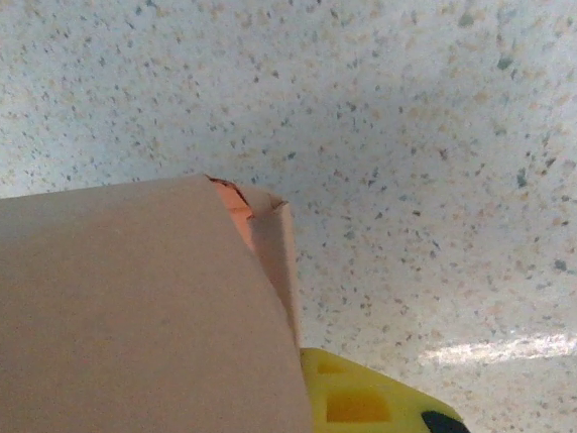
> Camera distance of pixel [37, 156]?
About 225 mm.
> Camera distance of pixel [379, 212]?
About 150 mm.
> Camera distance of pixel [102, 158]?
About 203 mm.
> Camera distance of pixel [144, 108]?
About 182 mm.
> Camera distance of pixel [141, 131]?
About 187 mm.
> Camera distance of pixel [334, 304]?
About 172 mm.
